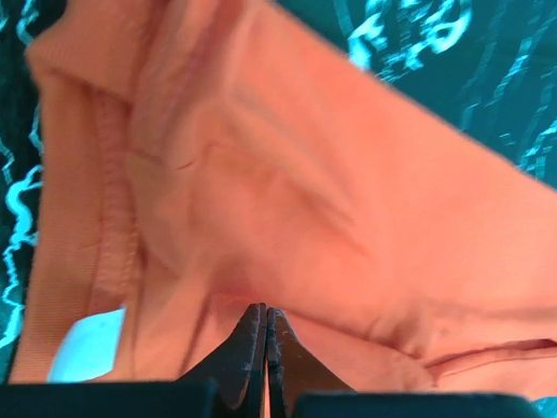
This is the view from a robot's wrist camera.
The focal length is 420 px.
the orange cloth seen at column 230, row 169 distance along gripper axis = 0.028 m
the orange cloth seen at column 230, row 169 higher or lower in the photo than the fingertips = higher
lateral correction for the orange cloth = left
